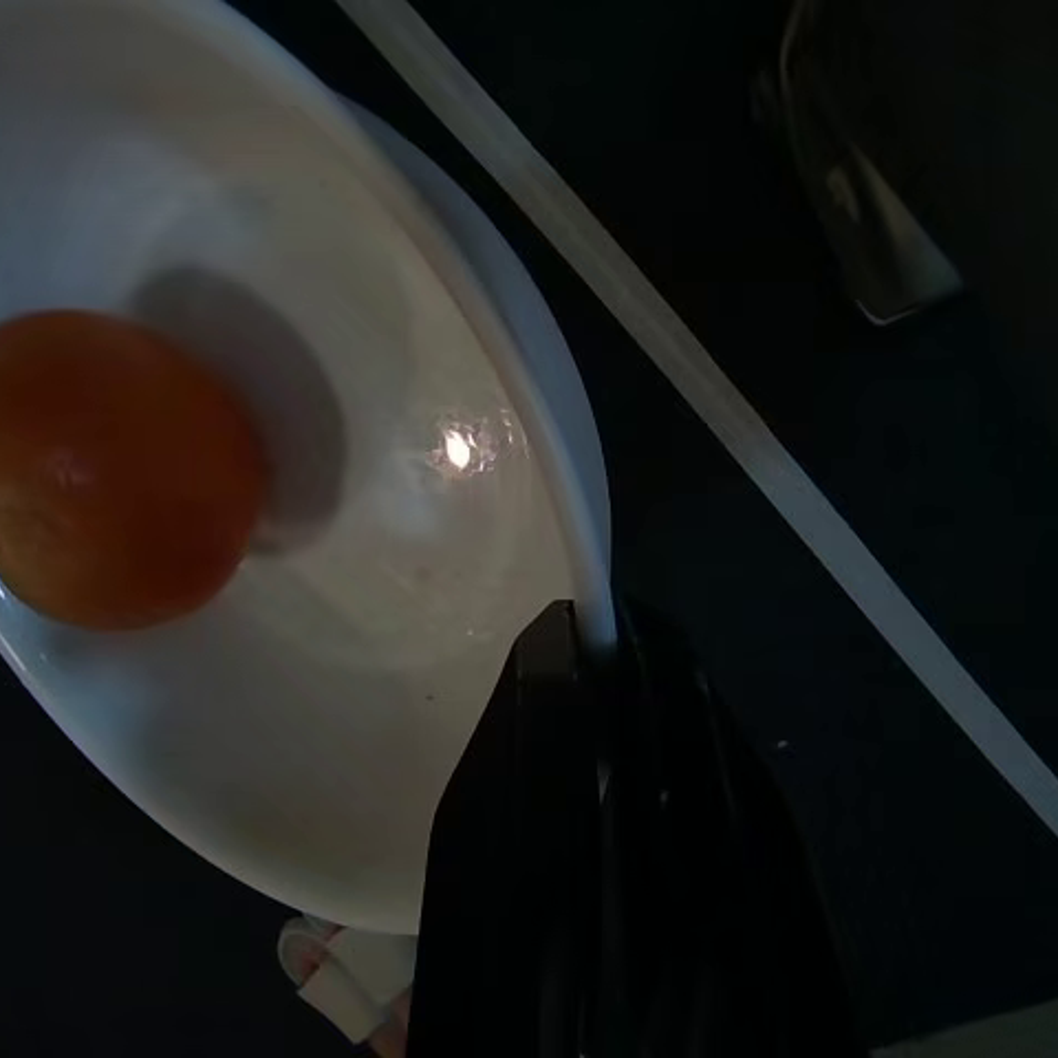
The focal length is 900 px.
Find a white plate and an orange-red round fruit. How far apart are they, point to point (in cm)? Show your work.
White plate: pixel (122, 155), depth ≈ 13.5 cm
Orange-red round fruit: pixel (106, 463), depth ≈ 13.9 cm
Difference in the image plane ≈ 4.7 cm
Depth difference = 13.9 − 13.5 = 0.4 cm
Total distance = √(difference in the image plane² + depth difference²) = √(4.7² + 0.4²) = 4.7 cm
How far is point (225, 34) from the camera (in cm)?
7.5
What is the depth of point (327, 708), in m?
0.172
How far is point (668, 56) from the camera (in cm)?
28.3
